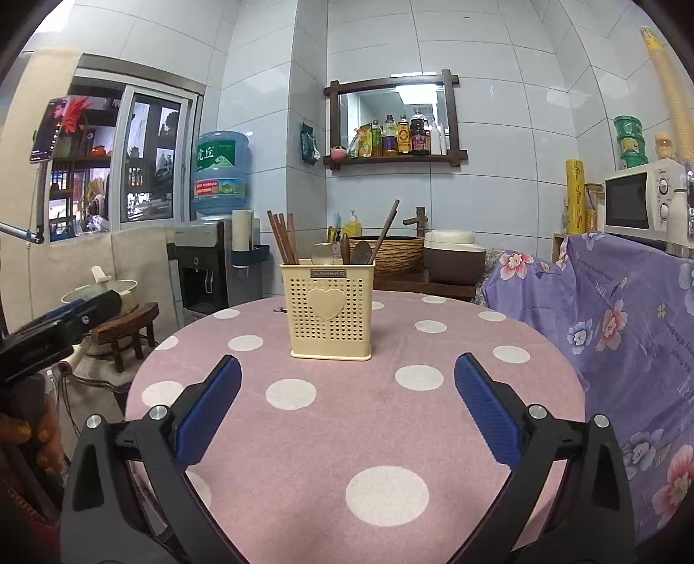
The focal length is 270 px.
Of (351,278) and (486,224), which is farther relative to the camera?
(486,224)

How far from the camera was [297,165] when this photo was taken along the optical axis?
1.182m

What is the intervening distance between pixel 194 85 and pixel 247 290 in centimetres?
116.8

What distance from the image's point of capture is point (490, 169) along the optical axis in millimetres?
1140

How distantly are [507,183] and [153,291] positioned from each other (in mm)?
1790

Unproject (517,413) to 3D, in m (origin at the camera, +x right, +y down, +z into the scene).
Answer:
(0.054, 0.042, 0.064)

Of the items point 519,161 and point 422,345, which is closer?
point 422,345

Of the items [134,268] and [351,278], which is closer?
[351,278]

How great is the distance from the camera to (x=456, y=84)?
1078 millimetres

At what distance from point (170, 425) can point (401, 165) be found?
1.446m

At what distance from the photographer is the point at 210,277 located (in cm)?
104.5

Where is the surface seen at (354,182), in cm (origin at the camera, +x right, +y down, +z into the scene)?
(3.7, -54.1, 141.3)

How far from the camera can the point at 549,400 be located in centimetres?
25.3

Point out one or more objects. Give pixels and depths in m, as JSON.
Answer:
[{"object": "holder", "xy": [331, 310], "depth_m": 0.399}]

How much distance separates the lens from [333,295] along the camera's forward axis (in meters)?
0.392

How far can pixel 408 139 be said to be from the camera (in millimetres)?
1178

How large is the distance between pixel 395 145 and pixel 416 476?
1.347 metres

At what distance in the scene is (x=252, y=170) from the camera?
1164mm
